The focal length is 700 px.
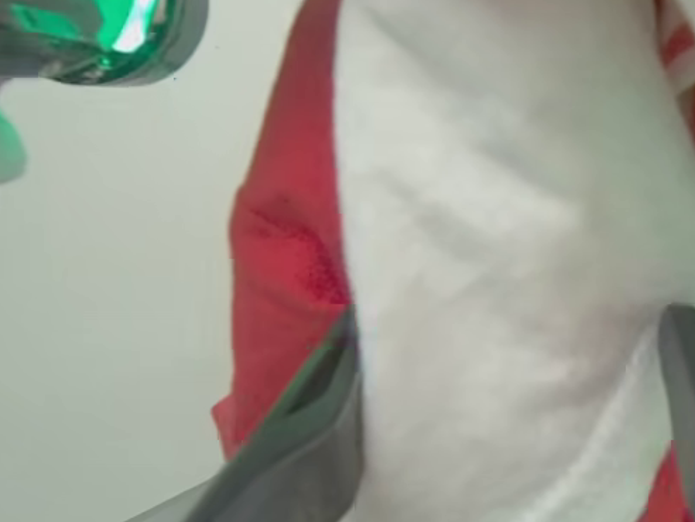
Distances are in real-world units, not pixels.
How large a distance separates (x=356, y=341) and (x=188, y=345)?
63.5 centimetres

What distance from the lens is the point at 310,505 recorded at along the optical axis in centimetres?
8.3

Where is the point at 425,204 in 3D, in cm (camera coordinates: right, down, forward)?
(1.1, -0.8, 9.7)

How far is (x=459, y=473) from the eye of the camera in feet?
0.34

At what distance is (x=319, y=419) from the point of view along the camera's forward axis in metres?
0.09

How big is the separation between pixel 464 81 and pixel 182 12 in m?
0.10

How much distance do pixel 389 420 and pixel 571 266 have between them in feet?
0.11

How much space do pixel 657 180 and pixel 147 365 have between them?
0.66 meters

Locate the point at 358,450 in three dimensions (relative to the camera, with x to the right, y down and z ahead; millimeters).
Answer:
(1, 26, 98)

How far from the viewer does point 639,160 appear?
0.299ft

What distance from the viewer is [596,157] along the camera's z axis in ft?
0.30

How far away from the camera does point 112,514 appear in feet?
2.32

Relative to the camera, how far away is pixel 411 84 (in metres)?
0.10

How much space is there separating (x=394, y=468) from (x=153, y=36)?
0.11 meters

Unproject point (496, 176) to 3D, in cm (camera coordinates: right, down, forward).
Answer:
(2.0, -1.2, 9.4)

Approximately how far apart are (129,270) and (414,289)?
612mm

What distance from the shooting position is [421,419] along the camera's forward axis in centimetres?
10.0

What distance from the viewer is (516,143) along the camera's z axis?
9.2cm
